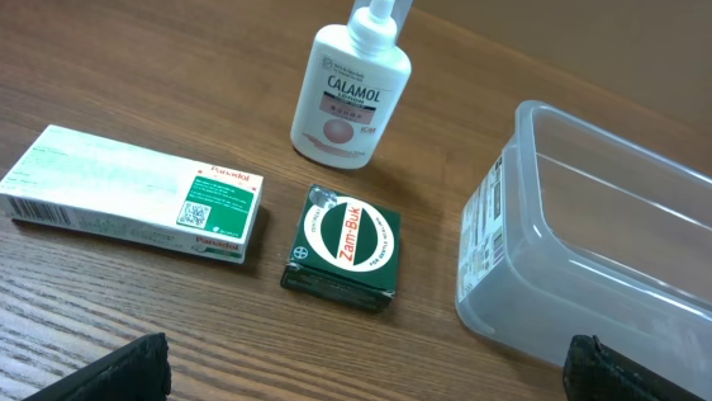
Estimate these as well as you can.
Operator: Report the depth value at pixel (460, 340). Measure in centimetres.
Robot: Approximately 24.9 centimetres.
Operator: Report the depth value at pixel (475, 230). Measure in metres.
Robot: Roughly 0.263 metres.
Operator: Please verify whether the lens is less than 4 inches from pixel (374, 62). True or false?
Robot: False.
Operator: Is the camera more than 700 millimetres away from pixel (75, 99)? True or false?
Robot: False.
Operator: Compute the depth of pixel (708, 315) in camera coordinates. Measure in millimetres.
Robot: Looks like 180 millimetres.
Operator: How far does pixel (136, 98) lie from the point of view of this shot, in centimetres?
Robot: About 29.7 centimetres from the camera.
